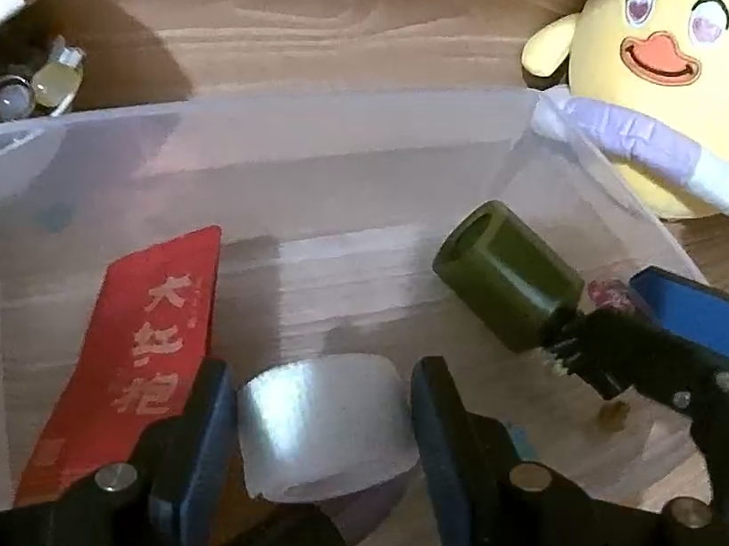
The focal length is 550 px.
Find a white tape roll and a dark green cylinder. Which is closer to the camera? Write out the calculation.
White tape roll: at (324, 431), depth ≈ 10.7 cm
Dark green cylinder: at (502, 284), depth ≈ 20.4 cm
Depths: 10.7 < 20.4
Closer: white tape roll
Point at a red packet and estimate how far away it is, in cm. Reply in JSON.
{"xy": [141, 346], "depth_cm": 16.2}
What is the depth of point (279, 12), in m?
0.283
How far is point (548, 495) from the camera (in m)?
0.074
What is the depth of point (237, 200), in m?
0.215
